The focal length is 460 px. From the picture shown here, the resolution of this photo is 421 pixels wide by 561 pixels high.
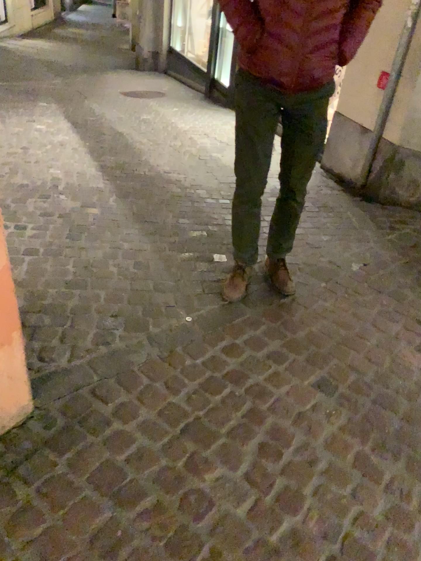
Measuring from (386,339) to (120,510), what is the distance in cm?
138

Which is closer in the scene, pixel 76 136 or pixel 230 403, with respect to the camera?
pixel 230 403

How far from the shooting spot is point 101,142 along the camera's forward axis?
464 cm

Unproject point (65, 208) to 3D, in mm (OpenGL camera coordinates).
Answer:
(-932, 430, -2988)

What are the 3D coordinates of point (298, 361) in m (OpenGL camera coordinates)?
(0.36, -0.36, -1.89)

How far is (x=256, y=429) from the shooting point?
156 centimetres

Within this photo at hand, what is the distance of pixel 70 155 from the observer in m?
4.13

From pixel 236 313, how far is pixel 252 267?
15.5 inches

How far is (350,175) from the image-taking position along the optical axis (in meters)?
3.84

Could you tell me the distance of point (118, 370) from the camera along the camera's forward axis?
171 cm

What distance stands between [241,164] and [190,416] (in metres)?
1.00

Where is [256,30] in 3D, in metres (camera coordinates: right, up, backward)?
(0.17, 0.89, -1.68)

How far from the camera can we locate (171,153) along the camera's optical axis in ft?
14.6

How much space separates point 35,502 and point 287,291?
146 centimetres

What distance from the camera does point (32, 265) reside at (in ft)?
7.48

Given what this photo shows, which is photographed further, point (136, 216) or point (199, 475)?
point (136, 216)

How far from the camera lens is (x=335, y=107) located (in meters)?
4.11

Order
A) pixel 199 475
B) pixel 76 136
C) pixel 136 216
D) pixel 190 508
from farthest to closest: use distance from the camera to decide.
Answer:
pixel 76 136
pixel 136 216
pixel 199 475
pixel 190 508

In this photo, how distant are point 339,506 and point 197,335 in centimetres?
84

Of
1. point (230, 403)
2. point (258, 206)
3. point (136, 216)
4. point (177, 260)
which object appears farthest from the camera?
point (136, 216)

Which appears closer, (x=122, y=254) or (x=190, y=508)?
(x=190, y=508)

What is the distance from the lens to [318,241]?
2.88m

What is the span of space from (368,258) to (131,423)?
183 centimetres
